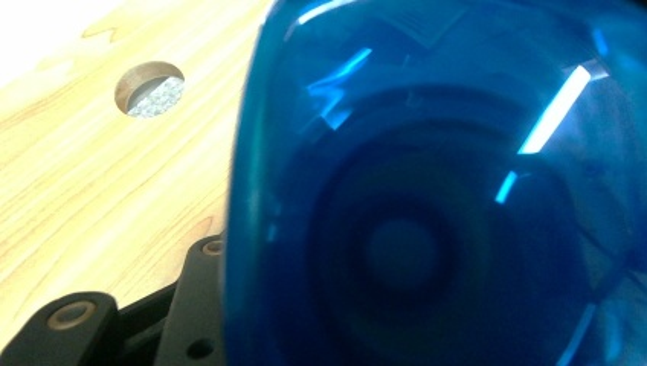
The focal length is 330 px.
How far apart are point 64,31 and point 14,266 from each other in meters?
0.181

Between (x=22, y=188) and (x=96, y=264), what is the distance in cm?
7.5

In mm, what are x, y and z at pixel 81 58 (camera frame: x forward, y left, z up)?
(246, 181, 94)

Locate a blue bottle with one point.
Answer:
[443, 189]

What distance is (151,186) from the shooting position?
0.680 feet

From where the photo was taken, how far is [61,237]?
19.5 cm

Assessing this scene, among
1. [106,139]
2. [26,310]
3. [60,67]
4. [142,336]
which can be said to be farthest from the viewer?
[60,67]

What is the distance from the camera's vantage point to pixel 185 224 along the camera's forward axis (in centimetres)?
19.8

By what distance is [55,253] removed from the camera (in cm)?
19.1

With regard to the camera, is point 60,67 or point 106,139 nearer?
point 106,139

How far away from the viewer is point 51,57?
0.808ft

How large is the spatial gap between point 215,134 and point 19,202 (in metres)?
0.125

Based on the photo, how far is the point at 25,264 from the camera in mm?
188

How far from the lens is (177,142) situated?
21.9 centimetres

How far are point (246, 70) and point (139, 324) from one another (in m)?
0.210

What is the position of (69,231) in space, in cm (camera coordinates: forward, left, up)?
(19.6, 15.2, -2.8)

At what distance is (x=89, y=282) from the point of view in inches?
7.27

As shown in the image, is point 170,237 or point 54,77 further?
point 54,77
